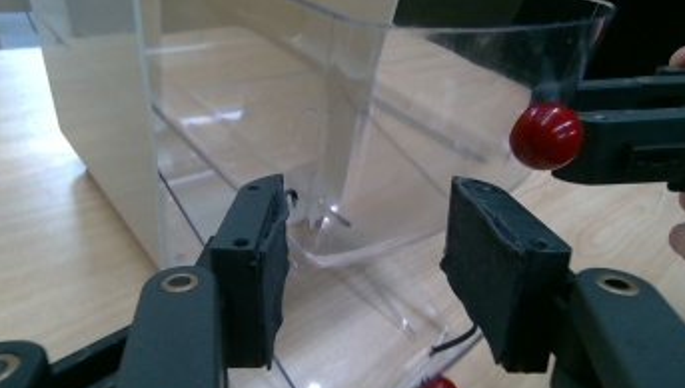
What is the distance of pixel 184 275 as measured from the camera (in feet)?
0.236

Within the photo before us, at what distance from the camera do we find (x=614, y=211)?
0.381 m

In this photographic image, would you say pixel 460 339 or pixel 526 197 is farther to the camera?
pixel 526 197

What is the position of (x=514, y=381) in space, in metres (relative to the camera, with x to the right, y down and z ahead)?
(0.089, 0.097, 0.226)

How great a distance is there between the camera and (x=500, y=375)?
0.227m

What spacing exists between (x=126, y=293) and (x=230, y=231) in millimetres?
168

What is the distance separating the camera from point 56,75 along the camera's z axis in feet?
0.865

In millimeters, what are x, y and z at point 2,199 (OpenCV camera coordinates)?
(-204, 3, 249)

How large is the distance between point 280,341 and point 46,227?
0.151m

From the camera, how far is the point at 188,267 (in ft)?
0.244

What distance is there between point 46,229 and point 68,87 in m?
0.085

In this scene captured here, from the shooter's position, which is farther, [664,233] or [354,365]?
[664,233]

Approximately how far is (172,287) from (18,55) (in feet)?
1.485

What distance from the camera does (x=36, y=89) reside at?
35.4 centimetres

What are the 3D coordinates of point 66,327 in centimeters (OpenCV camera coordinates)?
(-12.9, 6.2, 19.5)

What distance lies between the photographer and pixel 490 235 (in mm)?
82

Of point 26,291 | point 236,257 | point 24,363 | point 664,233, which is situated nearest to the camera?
point 24,363

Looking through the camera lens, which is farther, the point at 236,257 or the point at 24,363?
the point at 236,257

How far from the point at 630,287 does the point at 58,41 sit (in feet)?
0.948

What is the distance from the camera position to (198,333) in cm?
5.9

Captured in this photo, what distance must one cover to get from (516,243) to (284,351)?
6.38 inches

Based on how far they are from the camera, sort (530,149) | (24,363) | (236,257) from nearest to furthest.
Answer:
(24,363) < (236,257) < (530,149)

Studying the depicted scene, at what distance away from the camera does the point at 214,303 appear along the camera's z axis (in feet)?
0.215
